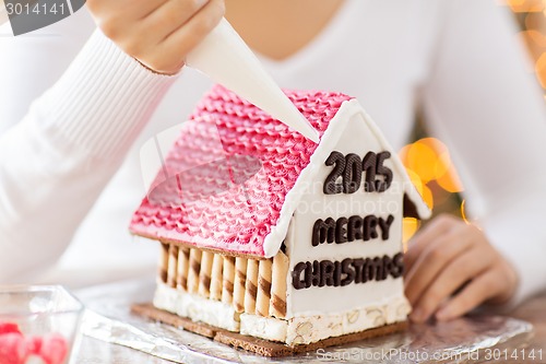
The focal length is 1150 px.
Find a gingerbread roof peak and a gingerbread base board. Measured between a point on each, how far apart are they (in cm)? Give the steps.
Gingerbread roof peak: at (235, 174), depth: about 88.9 cm
Gingerbread base board: at (258, 342), depth: about 85.9 cm
Gap across the image: about 12.7 cm
Depth gap = 88.9 - 85.9 = 3.0 cm
Distance = sqrt(gap across the image^2 + depth gap^2) = sqrt(12.7^2 + 3.0^2) = 13.0 cm
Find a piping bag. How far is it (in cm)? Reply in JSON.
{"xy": [246, 75], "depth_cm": 80.5}
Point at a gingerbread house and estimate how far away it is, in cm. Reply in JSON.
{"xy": [281, 222], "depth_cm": 83.5}
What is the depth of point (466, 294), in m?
1.02
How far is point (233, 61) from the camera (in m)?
0.80
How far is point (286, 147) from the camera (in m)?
0.87
